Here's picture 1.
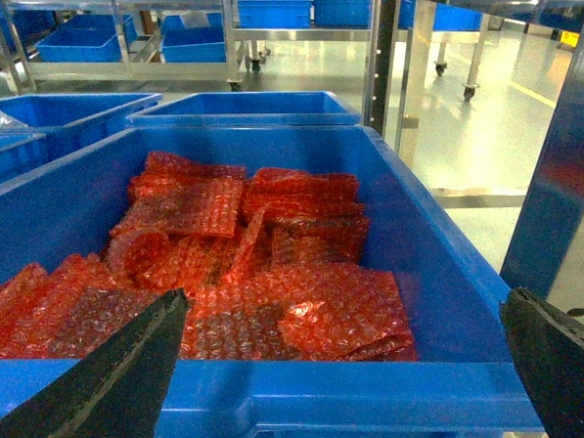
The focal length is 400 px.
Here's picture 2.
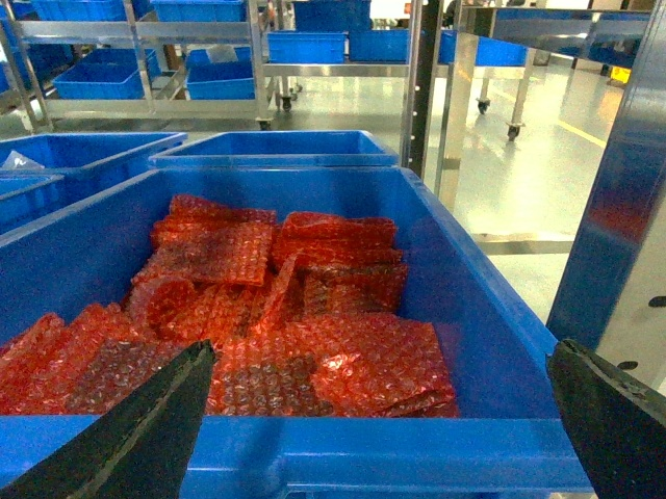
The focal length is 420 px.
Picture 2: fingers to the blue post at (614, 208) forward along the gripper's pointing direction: 13.3 cm
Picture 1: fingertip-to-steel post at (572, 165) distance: 18.7 cm
